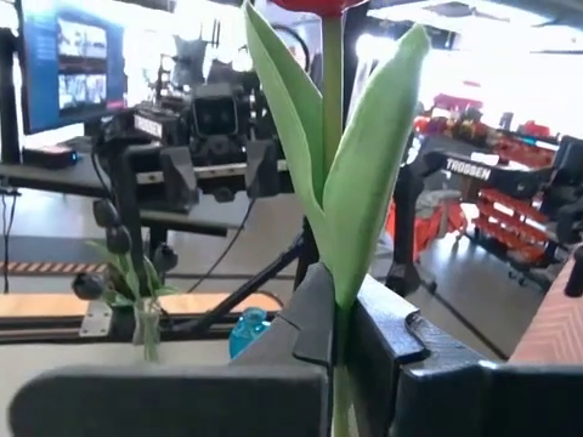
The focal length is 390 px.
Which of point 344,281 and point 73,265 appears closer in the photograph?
point 344,281

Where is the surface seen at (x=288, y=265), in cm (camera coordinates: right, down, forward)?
(-0.6, 10.3, 87.2)

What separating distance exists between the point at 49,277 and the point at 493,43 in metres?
5.245

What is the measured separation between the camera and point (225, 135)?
411 mm

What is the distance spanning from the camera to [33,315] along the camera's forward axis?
798 mm

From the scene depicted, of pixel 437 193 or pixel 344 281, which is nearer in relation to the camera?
pixel 344 281

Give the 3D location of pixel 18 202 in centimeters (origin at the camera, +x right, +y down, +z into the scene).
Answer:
(-221.4, -13.2, 321.8)

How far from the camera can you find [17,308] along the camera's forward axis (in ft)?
2.685

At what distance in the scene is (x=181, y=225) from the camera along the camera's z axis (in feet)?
4.083

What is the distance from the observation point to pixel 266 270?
815 mm

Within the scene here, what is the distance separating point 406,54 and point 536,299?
3.722m

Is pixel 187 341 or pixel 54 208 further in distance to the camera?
pixel 54 208

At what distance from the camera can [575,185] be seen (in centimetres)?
65.3

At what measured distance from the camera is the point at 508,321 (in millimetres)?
2753

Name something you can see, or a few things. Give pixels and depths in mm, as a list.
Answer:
- red tulip (332, 158): 95 mm

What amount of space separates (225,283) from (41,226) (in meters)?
1.473

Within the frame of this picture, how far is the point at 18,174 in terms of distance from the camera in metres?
1.177

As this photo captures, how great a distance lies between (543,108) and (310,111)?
533.5cm
